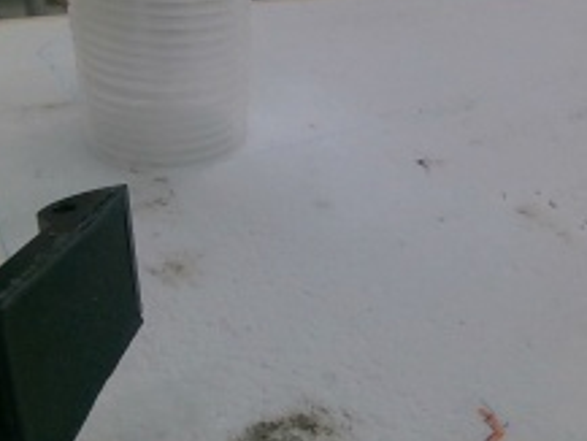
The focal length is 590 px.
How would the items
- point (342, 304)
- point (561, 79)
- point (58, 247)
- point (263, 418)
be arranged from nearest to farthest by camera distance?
point (58, 247)
point (263, 418)
point (342, 304)
point (561, 79)

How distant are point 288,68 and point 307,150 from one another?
0.096 meters

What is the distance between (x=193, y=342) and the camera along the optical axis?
171mm

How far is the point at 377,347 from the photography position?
0.173m

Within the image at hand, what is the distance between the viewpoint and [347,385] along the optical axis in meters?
0.162

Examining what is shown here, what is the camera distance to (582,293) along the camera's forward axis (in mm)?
199

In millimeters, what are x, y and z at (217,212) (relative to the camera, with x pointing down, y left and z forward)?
(-3, 28, 224)

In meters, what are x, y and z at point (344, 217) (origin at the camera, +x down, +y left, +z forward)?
(-0.001, -0.020, 0.226)

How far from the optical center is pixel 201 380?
6.30 inches

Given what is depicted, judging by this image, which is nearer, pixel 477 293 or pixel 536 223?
pixel 477 293

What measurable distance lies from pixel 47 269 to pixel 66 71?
0.889ft

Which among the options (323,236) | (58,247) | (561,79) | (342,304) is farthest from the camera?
(561,79)

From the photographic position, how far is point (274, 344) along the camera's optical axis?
0.563ft

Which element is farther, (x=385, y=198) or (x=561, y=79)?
(x=561, y=79)

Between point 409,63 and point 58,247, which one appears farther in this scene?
point 409,63

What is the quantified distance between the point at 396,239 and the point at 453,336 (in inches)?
1.95

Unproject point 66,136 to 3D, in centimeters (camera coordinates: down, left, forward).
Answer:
(-3.7, 9.9, 26.2)

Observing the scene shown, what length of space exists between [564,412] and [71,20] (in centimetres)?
21.5

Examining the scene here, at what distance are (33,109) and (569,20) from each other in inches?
17.26

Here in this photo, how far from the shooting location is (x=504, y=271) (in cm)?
20.6

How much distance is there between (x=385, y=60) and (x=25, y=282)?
330mm

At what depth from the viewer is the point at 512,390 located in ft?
0.535

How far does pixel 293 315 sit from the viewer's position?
182 mm
